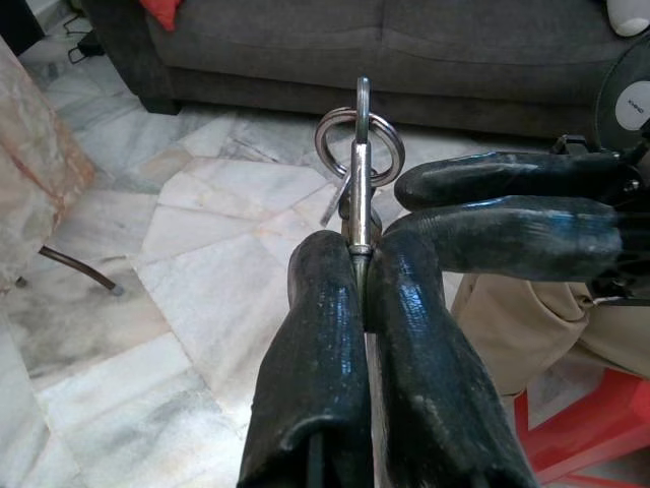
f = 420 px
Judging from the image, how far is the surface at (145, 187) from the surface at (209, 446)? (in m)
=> The distance is about 0.827 meters.
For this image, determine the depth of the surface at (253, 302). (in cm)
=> I'd say 106.9 centimeters.
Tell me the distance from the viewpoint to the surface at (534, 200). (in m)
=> 0.140 meters from the camera.
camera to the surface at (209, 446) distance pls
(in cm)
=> It's about 86.7 centimeters away.
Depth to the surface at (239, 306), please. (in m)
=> Its depth is about 1.061 meters.
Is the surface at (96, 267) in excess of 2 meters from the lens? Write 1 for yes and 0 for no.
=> 0
